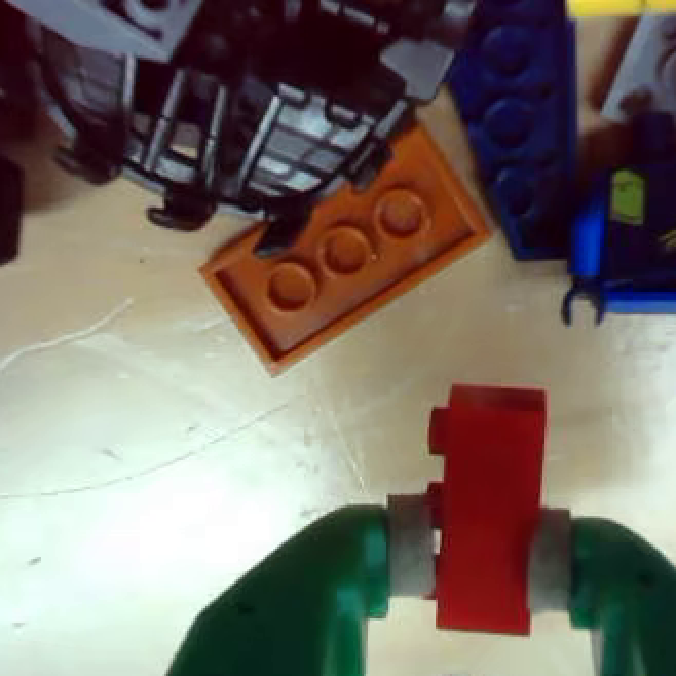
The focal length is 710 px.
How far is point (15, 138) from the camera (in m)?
0.145
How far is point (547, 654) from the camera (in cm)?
16.6
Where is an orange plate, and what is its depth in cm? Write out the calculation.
Position in the image: (372, 241)
Opposite edges: (234, 321), (457, 178)
Size in pixels = √((457 − 234)² + (321 − 178)²) = 265 px
True size ≈ 5.4 cm
Depth = focal length × true size ÷ size in pixels = 710 × 5.4 ÷ 265 = 14.5 cm
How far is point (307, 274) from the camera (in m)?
0.144
